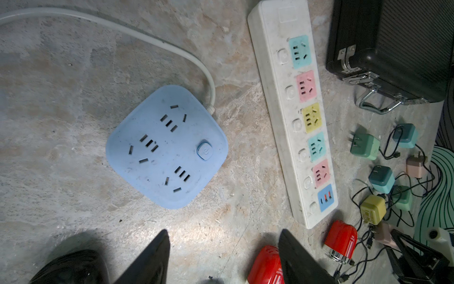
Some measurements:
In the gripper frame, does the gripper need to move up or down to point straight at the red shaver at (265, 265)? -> down
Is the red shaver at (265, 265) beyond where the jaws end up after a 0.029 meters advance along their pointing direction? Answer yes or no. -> yes
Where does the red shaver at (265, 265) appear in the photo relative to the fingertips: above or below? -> below
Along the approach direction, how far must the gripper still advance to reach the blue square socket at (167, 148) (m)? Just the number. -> 0.074
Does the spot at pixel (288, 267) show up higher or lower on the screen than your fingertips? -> lower
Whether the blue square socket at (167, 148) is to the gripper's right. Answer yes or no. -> no
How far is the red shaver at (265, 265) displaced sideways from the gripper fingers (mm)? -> right 60
